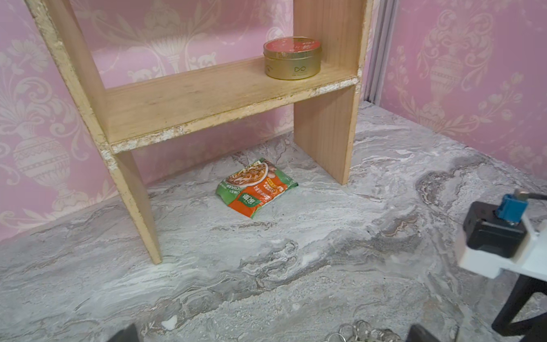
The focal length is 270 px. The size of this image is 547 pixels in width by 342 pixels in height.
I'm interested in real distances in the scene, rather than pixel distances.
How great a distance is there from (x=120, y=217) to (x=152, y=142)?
0.917 ft

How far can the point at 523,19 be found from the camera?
1.886 feet

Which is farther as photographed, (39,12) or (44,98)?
(44,98)

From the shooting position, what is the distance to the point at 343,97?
49.8 cm

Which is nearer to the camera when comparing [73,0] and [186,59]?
[73,0]

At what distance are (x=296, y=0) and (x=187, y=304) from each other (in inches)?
20.98

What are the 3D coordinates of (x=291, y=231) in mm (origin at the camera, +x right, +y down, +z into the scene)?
(33, 102, 493)

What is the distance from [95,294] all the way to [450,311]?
519 millimetres

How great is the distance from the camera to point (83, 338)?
0.364 metres

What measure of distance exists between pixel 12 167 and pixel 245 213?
42.5 cm

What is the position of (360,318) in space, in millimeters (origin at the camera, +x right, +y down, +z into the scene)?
(119, 189, 368)

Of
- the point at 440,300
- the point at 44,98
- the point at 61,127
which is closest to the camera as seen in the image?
the point at 440,300

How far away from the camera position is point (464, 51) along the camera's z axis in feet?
2.220

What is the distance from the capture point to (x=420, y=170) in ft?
1.991

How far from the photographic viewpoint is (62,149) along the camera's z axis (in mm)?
520

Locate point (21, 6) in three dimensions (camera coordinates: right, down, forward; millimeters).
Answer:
(-376, -228, 415)

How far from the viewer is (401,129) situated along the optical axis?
74.6 centimetres

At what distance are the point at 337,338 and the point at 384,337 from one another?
0.198 ft

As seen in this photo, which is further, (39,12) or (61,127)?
(61,127)

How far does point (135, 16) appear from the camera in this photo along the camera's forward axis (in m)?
0.494

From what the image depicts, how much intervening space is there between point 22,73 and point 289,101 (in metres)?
0.432

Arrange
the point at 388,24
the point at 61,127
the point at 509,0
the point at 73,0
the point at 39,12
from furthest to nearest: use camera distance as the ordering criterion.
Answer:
the point at 388,24, the point at 509,0, the point at 61,127, the point at 73,0, the point at 39,12

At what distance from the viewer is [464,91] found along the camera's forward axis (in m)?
0.706
